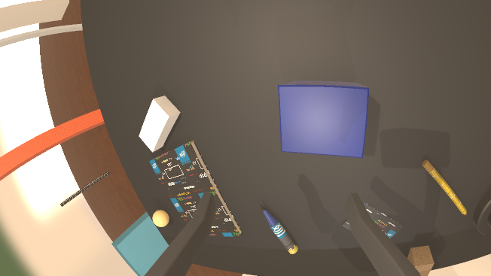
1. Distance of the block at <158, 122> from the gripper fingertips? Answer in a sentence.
Distance from the claw tips to the block at <158, 122> is estimated at 24.2 centimeters.
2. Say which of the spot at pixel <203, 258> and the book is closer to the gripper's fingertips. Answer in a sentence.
From the fingertips, the nearer of the spot at pixel <203, 258> and the book is the book.
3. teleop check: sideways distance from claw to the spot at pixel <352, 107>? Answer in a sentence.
The lateral move that lines the hand up with the spot at pixel <352, 107> is 5.2 centimeters right.
